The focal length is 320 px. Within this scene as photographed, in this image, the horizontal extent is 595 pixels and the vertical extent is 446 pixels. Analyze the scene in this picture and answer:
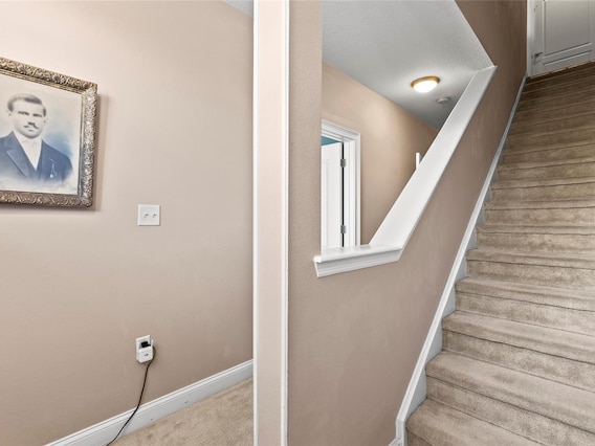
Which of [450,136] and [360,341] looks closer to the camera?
[360,341]

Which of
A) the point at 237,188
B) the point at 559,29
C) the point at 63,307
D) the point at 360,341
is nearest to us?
the point at 360,341

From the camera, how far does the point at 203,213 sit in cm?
204

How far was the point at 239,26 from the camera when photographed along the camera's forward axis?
2.23 meters

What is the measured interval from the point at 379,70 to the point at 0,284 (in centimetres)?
299

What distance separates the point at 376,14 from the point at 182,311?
2226 mm

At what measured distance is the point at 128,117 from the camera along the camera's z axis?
5.63 ft

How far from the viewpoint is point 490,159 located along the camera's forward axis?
2.73m

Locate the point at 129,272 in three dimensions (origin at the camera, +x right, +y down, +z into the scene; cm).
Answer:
(-90, 27, 172)

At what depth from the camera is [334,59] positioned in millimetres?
2687

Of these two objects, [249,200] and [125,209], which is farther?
[249,200]

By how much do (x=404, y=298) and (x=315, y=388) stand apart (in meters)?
0.67

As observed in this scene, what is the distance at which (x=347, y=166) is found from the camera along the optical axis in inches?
126

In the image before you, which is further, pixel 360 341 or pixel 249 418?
pixel 249 418

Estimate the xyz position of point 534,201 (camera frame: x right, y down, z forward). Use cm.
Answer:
(173, -16, 238)

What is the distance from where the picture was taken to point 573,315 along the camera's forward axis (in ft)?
5.43

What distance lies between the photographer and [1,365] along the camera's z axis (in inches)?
53.2

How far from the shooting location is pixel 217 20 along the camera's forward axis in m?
2.09

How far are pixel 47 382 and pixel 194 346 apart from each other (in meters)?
0.73

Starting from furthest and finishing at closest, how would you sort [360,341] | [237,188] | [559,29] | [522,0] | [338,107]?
[559,29] > [522,0] > [338,107] > [237,188] > [360,341]

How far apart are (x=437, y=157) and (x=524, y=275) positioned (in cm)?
90

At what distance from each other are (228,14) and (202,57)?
40 centimetres

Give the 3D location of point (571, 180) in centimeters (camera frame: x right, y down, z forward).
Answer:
(192, -30, 230)
